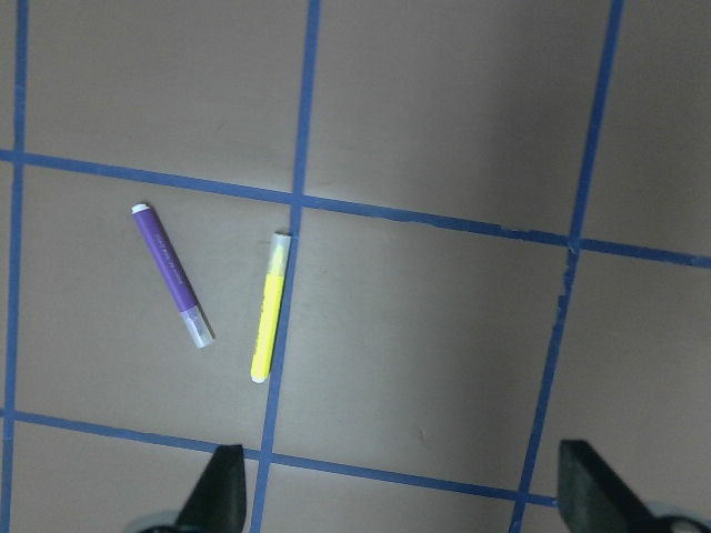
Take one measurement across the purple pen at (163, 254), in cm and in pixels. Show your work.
Actual span ~ 13.5 cm
Edges: (138, 203), (207, 344)
Apparent span = sqrt((207 - 138)**2 + (344 - 203)**2) = 157 px
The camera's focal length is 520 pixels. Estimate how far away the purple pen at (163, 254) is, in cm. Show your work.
Depth = focal length * actual span / apparent span = 520 * 13.5 / 157 = 44.7 cm
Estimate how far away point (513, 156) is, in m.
0.43
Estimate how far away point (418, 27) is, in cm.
41.7
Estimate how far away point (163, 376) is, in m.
0.47
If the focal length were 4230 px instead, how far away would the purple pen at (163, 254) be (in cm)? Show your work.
Depth = focal length * actual span / apparent span = 4230 * 13.5 / 157 = 363.7 cm
